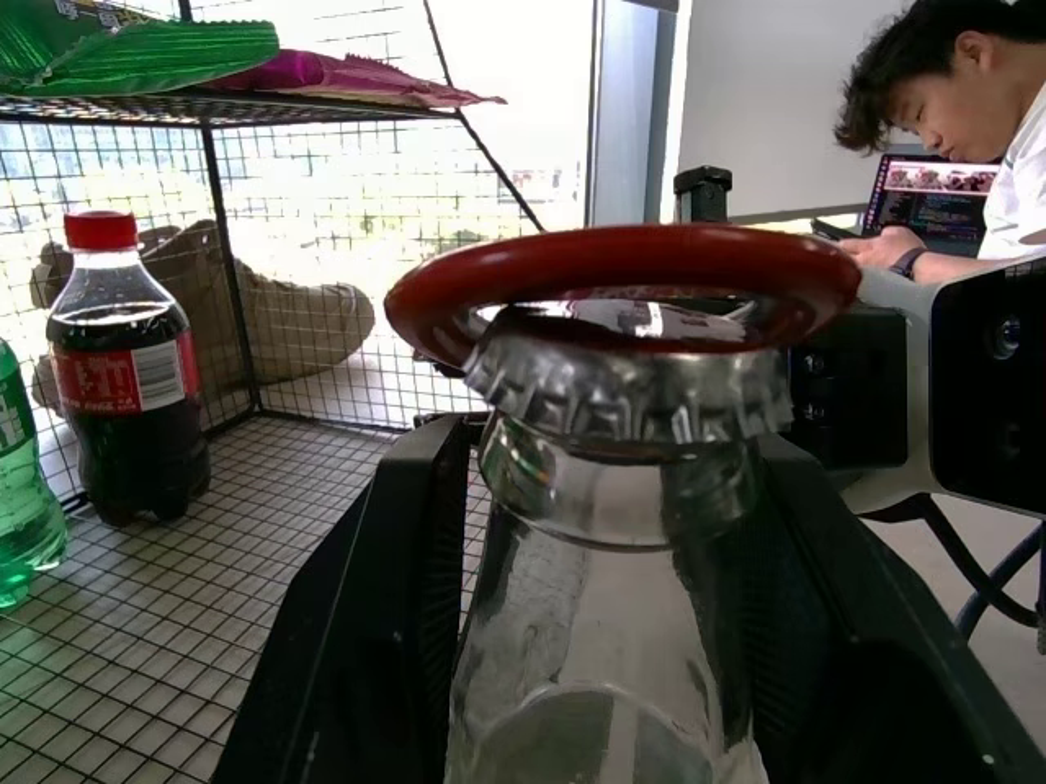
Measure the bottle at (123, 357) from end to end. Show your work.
Real span: about 15.2 cm
Edges: (94, 212), (155, 516)
Apparent span = sqrt((155 - 94)^2 + (516 - 212)^2) = 310 px
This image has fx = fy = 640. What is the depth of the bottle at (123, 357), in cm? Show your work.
Distance from the camera = focal length * real span / apparent span = 640 * 15.2 / 310 = 31.4 cm
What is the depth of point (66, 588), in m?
0.29
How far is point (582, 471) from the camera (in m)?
0.07
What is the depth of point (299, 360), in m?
0.52
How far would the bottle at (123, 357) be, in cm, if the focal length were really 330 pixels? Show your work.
Distance from the camera = focal length * real span / apparent span = 330 * 15.2 / 310 = 16.2 cm
